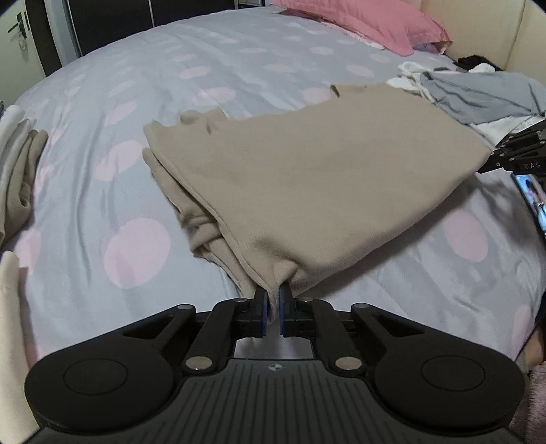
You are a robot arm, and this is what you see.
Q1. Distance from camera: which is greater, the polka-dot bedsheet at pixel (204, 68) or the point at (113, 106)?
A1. the polka-dot bedsheet at pixel (204, 68)

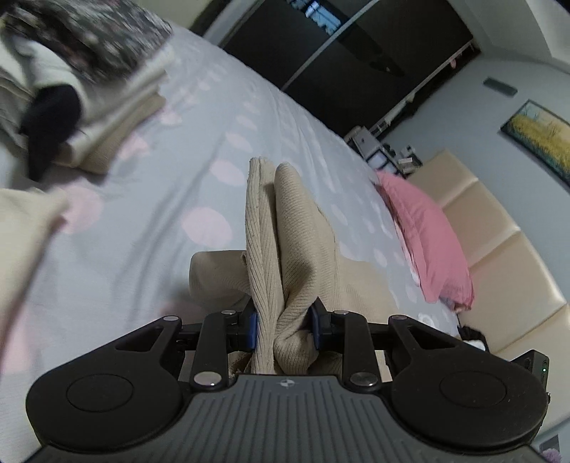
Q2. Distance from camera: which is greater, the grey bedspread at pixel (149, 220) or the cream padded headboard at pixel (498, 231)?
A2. the cream padded headboard

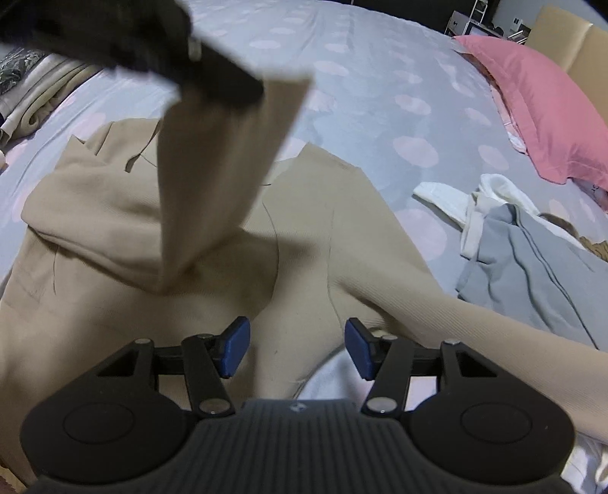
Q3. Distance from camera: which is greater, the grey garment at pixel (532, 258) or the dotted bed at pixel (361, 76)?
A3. the dotted bed

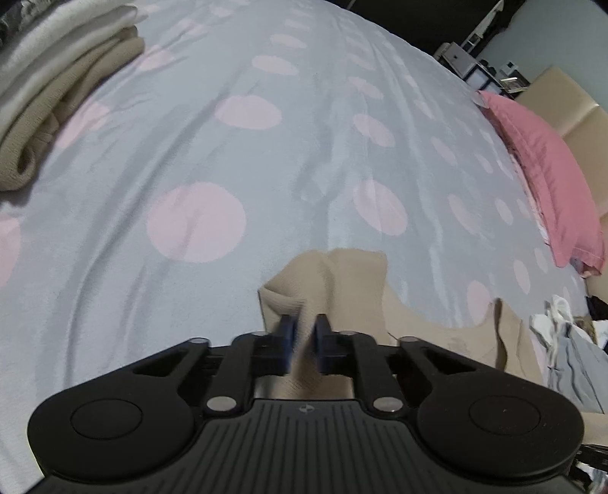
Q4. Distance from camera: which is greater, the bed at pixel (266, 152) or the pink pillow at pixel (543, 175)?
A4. the pink pillow

